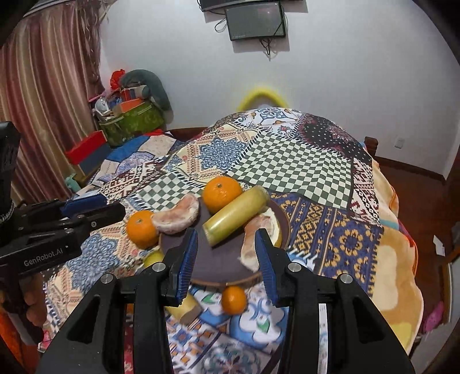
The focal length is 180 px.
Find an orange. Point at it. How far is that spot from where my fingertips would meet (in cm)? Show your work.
Where the fingertips would meet: at (226, 239), depth ≈ 12.9 cm
Orange: at (221, 190), depth ≈ 28.1 cm
Forward = object depth − fingertip depth = 28.1 − 12.9 = 15.2 cm
Right of the fingertips ≈ -0.7 cm
Down from the fingertips ≈ -3.7 cm
Total distance = √(forward² + right² + down²) = √(15.2² + (-0.7)² + (-3.7)²) = 15.7 cm
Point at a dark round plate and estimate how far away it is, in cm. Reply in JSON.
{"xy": [218, 266], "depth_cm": 21.8}
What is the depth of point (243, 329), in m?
0.15
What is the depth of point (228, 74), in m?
1.18
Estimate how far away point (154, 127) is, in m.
1.54
